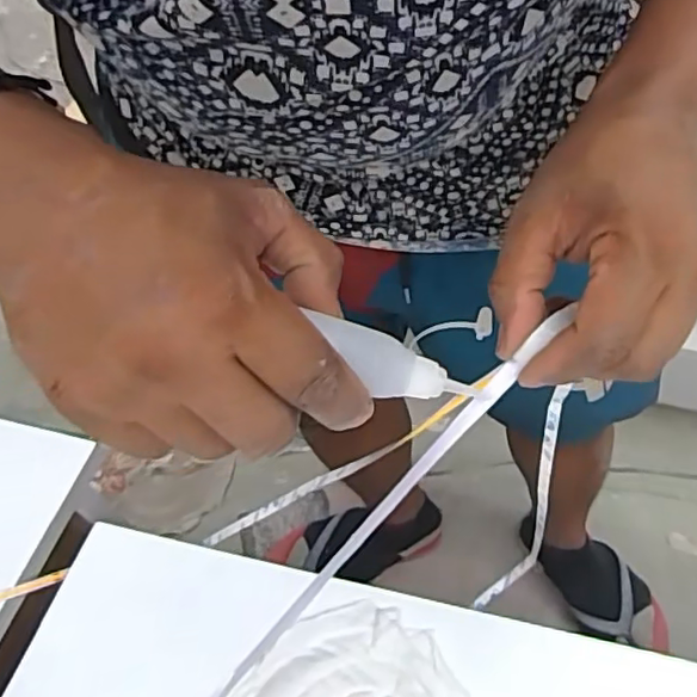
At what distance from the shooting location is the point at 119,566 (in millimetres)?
678

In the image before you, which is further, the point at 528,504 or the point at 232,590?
the point at 528,504

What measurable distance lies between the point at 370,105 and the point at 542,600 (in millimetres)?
903

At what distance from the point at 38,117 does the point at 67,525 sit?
1.736 ft

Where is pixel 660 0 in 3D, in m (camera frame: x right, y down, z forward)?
(0.133, -0.149, 0.274)

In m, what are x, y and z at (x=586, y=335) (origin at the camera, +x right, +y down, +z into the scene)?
(0.090, -0.005, 0.256)

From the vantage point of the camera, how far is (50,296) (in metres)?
0.247

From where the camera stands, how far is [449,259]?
46.7 cm

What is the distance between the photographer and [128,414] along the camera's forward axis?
25.9 cm

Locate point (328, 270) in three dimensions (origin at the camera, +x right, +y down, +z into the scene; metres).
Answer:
(-0.006, -0.032, 0.282)

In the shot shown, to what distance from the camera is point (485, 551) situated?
41.53 inches

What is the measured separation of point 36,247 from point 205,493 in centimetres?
95.9

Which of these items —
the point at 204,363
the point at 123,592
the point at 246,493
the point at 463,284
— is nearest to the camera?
the point at 204,363

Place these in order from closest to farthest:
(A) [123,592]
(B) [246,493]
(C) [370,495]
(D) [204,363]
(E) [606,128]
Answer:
(D) [204,363], (E) [606,128], (A) [123,592], (C) [370,495], (B) [246,493]

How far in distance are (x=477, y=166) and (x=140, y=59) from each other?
0.194m

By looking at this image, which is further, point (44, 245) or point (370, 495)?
point (370, 495)

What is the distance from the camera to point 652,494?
107.3cm

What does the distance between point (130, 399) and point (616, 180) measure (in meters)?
0.190

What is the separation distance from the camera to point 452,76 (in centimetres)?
27.5

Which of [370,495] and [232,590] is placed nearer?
[232,590]

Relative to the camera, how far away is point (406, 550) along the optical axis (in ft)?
3.395

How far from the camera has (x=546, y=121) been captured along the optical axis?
39.0cm

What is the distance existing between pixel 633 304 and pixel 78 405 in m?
0.198
